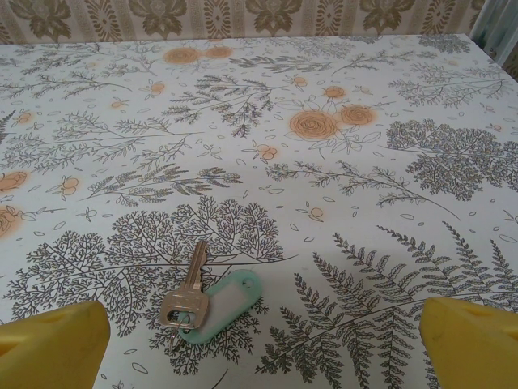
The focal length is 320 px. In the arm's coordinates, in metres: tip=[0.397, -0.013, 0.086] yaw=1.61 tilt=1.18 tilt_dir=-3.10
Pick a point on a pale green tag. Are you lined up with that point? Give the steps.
Pale green tag: at (235, 300)
Where the gripper would land if it went straight down: (266, 375)
Offset right in the picture ≈ -0.016 m
Offset up in the picture ≈ 0.037 m
Picture right, in the arm's axes = (cos(yaw), sin(yaw)) = (cos(1.61), sin(1.61)) = (-0.039, 0.999)
Picture up, in the arm's axes = (-sin(yaw), cos(yaw)) = (-0.999, -0.039)
Move = offset right · picture right + offset up · picture up = -0.016 · (-0.039, 0.999) + 0.037 · (-0.999, -0.039) = (-0.036, -0.017) m
Target = tip + move = (0.397, -0.013) + (-0.036, -0.017) = (0.361, -0.030) m
Length of the move = √((-0.036)² + (-0.017)²) = 0.040 m
Lined up (within 0.02 m)? 0.040 ≥ 0.02, so no
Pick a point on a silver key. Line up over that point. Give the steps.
Silver key: at (190, 296)
Where the gripper would land if it went straight down: (266, 375)
Offset right in the picture ≈ -0.040 m
Offset up in the picture ≈ 0.039 m
Picture right, in the arm's axes = (cos(yaw), sin(yaw)) = (cos(1.61), sin(1.61)) = (-0.039, 0.999)
Picture up, in the arm's axes = (-sin(yaw), cos(yaw)) = (-0.999, -0.039)
Move = offset right · picture right + offset up · picture up = -0.040 · (-0.039, 0.999) + 0.039 · (-0.999, -0.039) = (-0.037, -0.041) m
Target = tip + move = (0.397, -0.013) + (-0.037, -0.041) = (0.360, -0.054) m
Length of the move = √((-0.037)² + (-0.041)²) = 0.055 m
Already lined up (within 0.02 m)? 0.055 ≥ 0.02, so no
